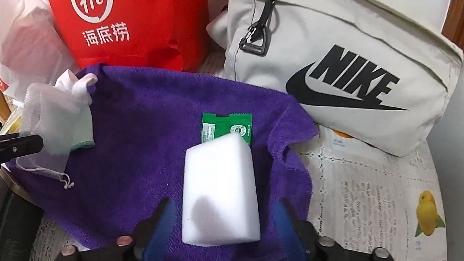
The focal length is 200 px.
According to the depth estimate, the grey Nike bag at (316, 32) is 15.5 cm from the camera.
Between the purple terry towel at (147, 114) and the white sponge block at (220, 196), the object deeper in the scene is the purple terry towel.
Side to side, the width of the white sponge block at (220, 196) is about 5.4 cm.
